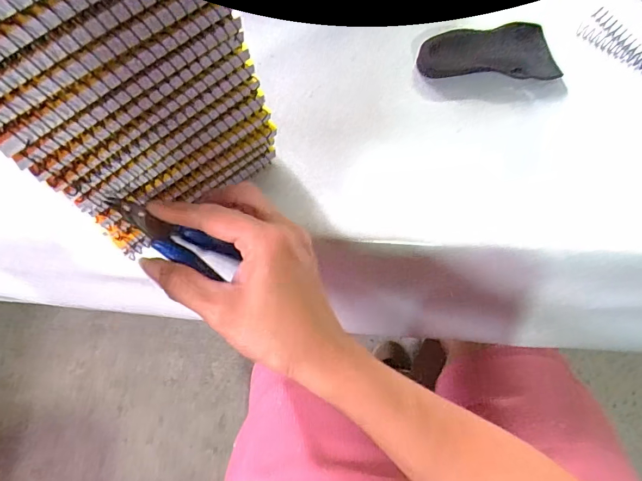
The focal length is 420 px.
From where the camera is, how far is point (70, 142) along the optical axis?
20.0cm

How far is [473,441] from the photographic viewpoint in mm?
225

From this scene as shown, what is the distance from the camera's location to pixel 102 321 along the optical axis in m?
1.044

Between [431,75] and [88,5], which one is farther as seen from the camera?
[431,75]

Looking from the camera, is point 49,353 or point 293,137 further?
point 49,353

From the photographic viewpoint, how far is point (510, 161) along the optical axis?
0.342m

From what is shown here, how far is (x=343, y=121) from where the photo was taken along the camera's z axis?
1.130 feet

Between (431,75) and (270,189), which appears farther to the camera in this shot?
(431,75)

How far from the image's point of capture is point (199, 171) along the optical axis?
0.277m

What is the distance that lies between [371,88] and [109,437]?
38.72 inches

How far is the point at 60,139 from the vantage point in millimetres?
194

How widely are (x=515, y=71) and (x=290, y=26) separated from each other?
195 millimetres

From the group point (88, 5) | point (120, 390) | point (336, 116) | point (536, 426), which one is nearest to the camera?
point (88, 5)

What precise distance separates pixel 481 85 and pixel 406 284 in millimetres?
179

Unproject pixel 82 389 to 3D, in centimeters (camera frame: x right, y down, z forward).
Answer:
(-55.8, 34.9, 98.5)

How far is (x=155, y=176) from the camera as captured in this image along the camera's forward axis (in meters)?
0.256

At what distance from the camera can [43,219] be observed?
1.479 ft

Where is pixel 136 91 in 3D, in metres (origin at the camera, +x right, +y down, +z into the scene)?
(-0.090, -0.073, 0.206)

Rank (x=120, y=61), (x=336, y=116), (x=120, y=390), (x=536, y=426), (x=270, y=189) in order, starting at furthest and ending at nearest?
(x=120, y=390) → (x=536, y=426) → (x=336, y=116) → (x=270, y=189) → (x=120, y=61)

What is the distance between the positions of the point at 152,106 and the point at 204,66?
0.036m

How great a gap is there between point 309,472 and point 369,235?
217 mm

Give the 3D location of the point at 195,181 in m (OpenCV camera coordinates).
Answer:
(-0.083, -0.039, 0.279)

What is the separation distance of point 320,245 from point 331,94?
13.3 cm
